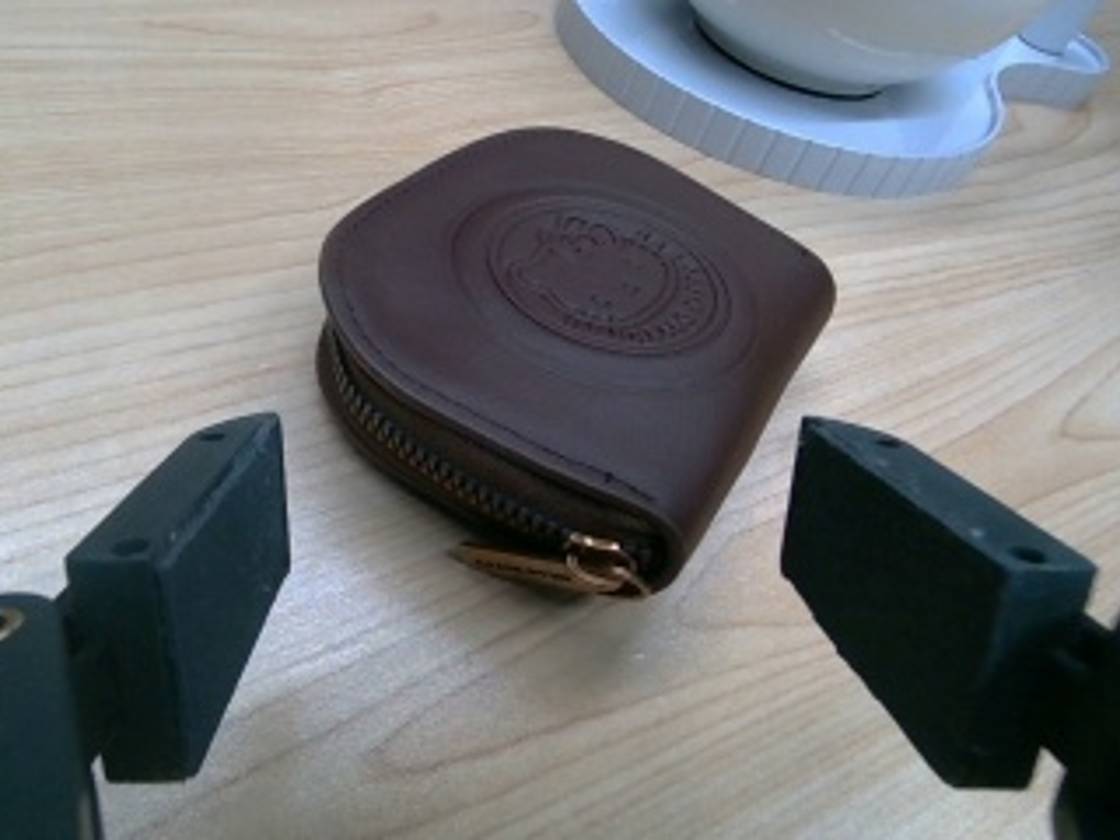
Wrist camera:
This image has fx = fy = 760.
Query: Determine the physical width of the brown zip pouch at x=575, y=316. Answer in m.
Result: 0.084 m.
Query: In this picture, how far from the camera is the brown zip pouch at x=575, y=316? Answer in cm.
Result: 14.0 cm.
